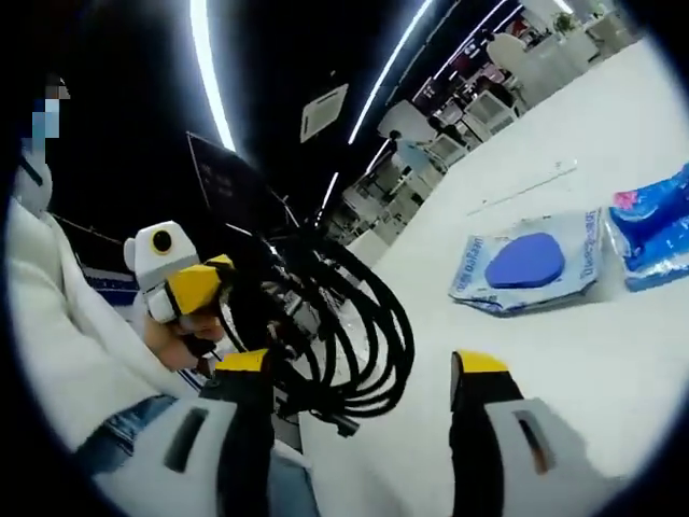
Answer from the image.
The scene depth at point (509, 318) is eighteen centimetres.
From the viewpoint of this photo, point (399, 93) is four hundred fifty-one centimetres away.
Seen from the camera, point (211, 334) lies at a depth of nineteen centimetres.
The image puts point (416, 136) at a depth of four hundred eighty-one centimetres.
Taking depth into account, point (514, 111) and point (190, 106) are three hundred thirty-three centimetres apart.
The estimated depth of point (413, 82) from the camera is four hundred thirteen centimetres.
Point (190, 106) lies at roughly one hundred forty-three centimetres from the camera.
